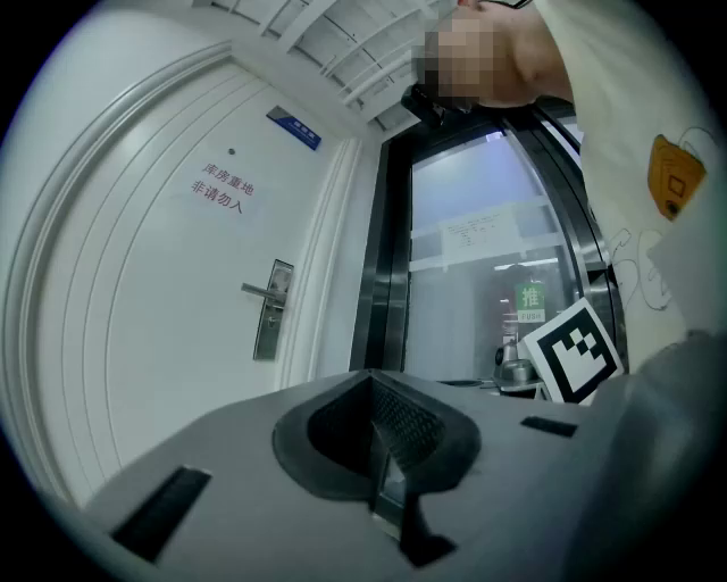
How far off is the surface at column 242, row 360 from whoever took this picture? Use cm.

Roughly 42.5 cm

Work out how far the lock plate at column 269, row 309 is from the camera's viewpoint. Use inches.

Roughly 19.7 in

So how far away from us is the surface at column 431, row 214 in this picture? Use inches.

Roughly 31.5 in

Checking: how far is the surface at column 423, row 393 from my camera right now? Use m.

Roughly 0.077 m

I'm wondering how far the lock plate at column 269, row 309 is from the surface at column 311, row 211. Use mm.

Roughly 418 mm

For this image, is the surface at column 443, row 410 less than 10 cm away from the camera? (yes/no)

Yes

